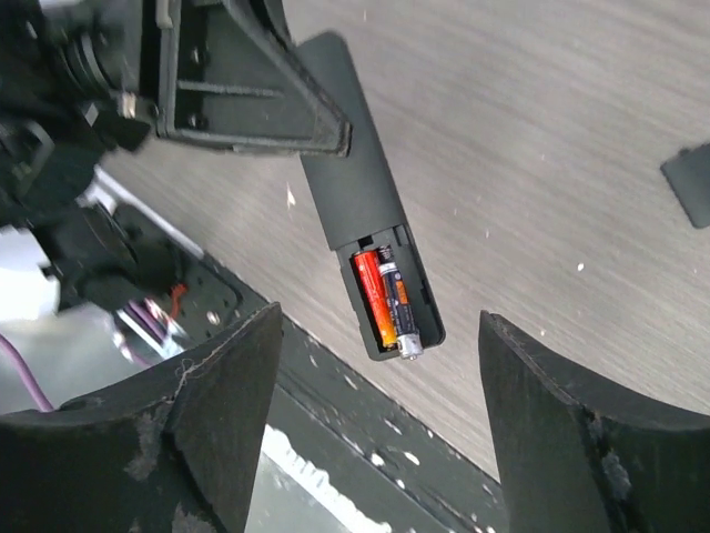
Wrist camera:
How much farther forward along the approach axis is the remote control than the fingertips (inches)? around 3 inches
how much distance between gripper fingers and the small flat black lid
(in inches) around 13 inches
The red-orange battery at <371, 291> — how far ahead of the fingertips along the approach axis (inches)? around 2 inches
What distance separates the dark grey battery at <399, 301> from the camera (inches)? around 8 inches
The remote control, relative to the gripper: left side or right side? left
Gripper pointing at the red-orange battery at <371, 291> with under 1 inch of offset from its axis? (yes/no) no
